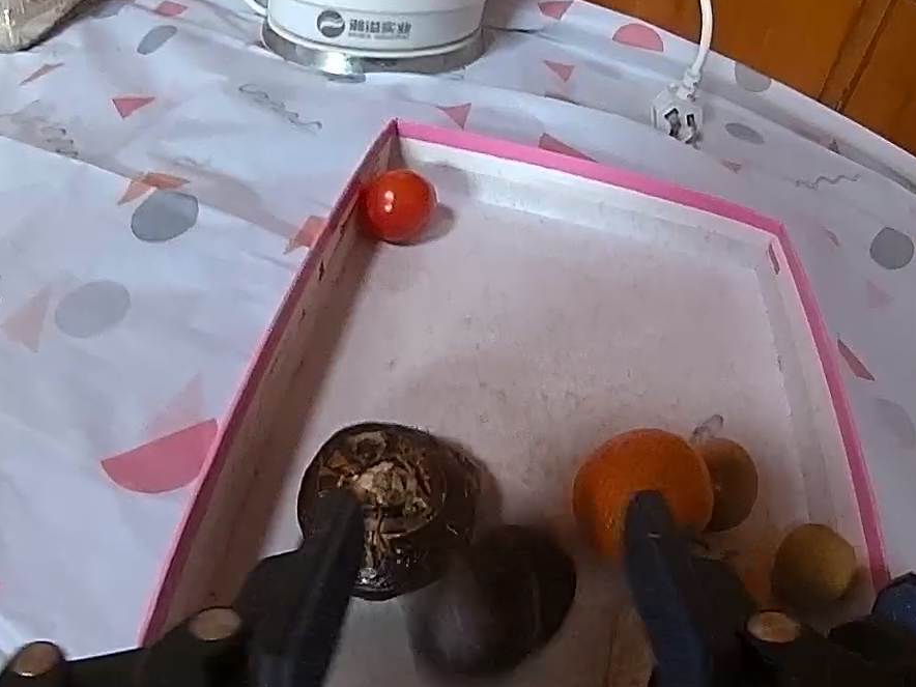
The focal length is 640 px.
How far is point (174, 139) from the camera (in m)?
0.276
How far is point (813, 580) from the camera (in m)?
0.158
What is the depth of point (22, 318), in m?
0.192
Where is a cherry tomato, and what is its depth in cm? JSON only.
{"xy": [401, 197], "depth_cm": 23.9}
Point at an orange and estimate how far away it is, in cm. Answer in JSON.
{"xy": [642, 459], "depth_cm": 16.0}
